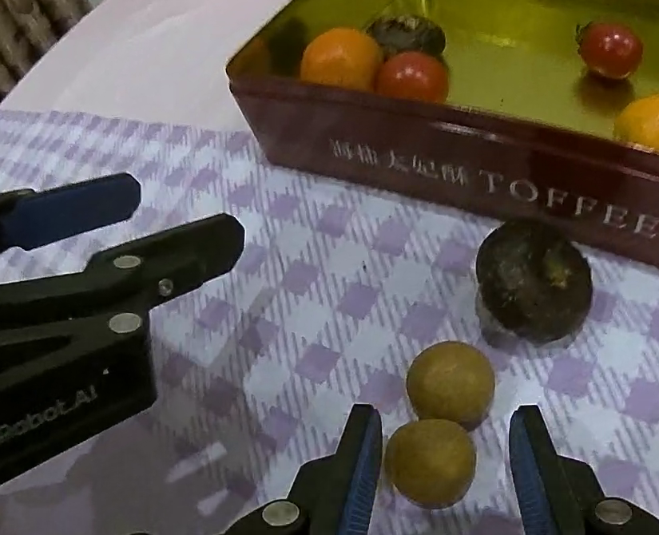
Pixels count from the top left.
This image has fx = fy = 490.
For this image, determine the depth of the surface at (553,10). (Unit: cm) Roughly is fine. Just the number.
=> 23
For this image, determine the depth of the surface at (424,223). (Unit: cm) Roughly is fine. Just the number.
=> 18
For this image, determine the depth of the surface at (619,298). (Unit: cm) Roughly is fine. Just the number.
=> 14
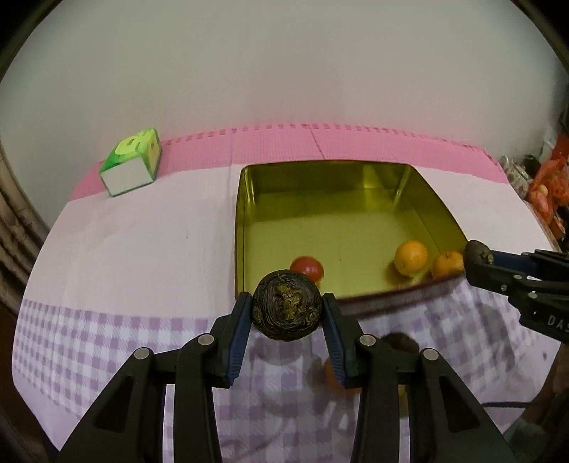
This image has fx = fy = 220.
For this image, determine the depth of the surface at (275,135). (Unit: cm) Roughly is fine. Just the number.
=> 40
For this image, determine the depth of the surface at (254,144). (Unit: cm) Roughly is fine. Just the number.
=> 38
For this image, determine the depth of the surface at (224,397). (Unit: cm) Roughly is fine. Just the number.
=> 14
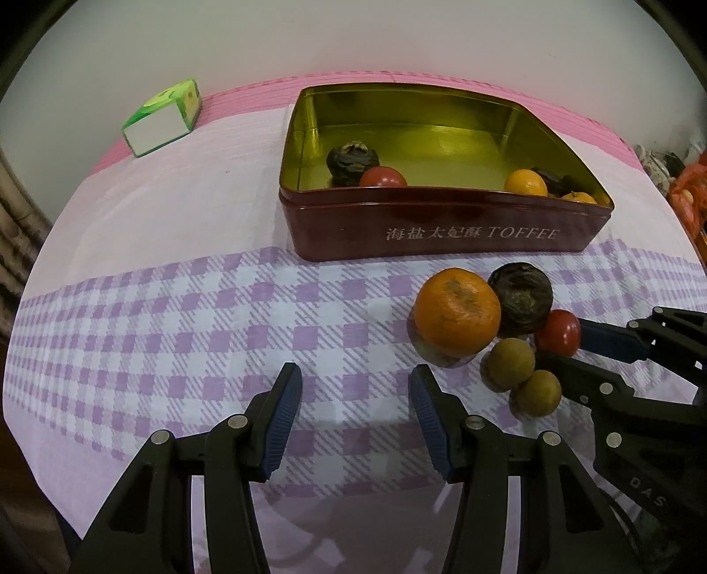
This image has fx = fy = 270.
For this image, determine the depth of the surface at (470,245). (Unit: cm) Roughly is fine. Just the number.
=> 15
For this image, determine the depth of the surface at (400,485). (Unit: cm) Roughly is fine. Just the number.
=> 10
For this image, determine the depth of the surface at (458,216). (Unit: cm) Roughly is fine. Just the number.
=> 13
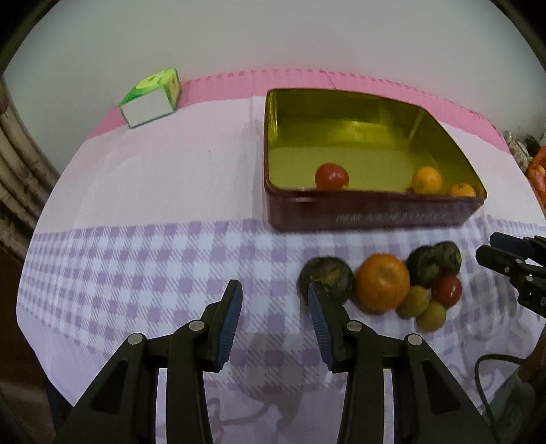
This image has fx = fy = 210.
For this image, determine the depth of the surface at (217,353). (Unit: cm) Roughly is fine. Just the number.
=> 7
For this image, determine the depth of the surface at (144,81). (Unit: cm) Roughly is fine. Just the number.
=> 27
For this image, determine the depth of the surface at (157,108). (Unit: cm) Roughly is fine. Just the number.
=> 28
